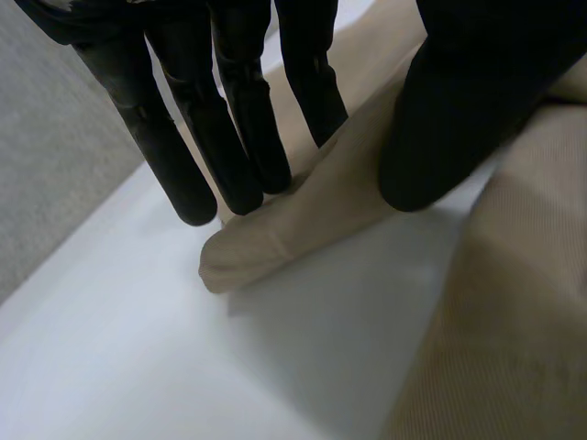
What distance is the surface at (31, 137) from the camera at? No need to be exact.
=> Approx. 45 centimeters
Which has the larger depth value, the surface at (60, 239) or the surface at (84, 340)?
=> The surface at (60, 239)
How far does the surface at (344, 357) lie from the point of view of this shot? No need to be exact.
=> Approx. 20 centimeters
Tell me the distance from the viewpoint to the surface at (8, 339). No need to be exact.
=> Approx. 37 centimeters
